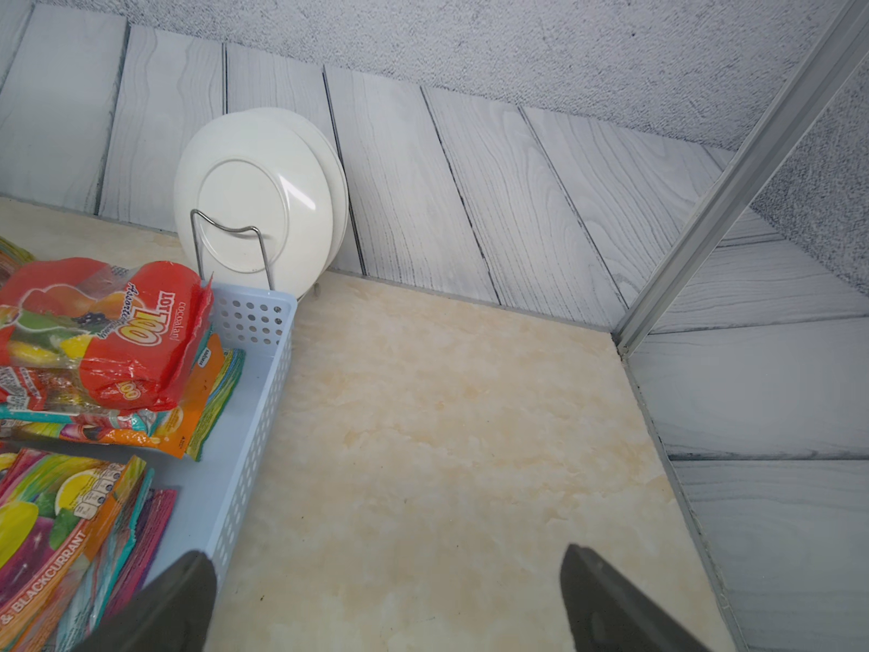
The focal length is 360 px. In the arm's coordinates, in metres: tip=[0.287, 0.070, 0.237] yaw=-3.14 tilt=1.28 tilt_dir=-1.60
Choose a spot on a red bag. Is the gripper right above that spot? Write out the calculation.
Red bag: at (67, 339)
Going straight down, the gripper lands: below the image
Offset right in the image ≈ -0.223 m
Offset up in the image ≈ 0.157 m
Image right, in the arm's axes = (cos(yaw), sin(yaw)) = (cos(-3.14), sin(-3.14)) = (-1.000, -0.002)
Image up, in the arm's axes = (-sin(yaw), cos(yaw)) = (0.002, -1.000)
Move = offset right × image right + offset up × image up = -0.223 × (-1.000, -0.002) + 0.157 × (0.002, -1.000) = (0.223, -0.157) m
Target = tip + move = (0.287, 0.070) + (0.223, -0.157) = (0.510, -0.087) m
Distance to move = √(0.223² + (-0.157)²) = 0.273 m
Lined up (within 0.02 m)? 0.273 ≥ 0.02, so no
